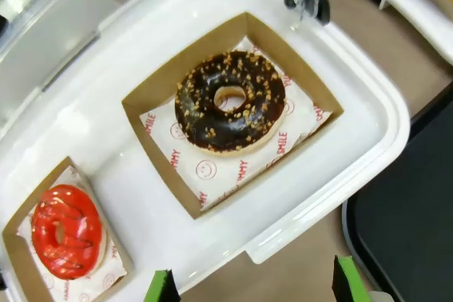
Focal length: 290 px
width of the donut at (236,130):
91mm.
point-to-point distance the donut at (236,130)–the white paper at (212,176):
49mm.
